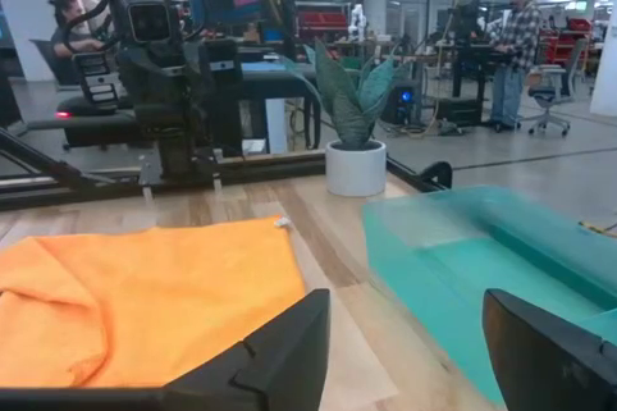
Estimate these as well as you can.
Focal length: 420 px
the orange towel at (123, 307) L/R	left
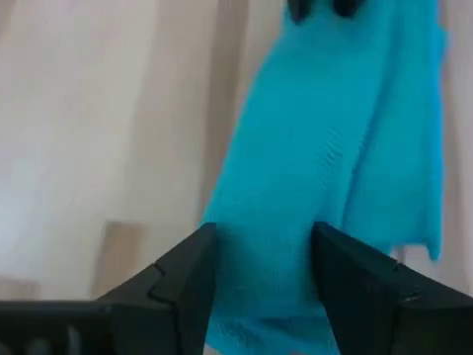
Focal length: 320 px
the blue towel at (334, 159) L/R	right
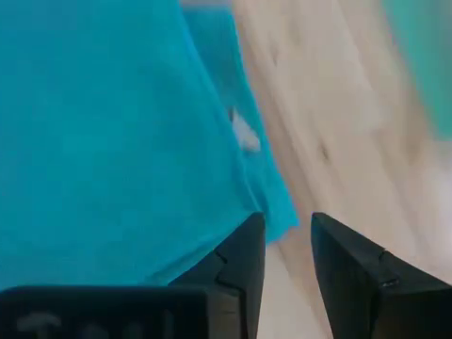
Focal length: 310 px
the blue towel at (110, 179) L/R	left
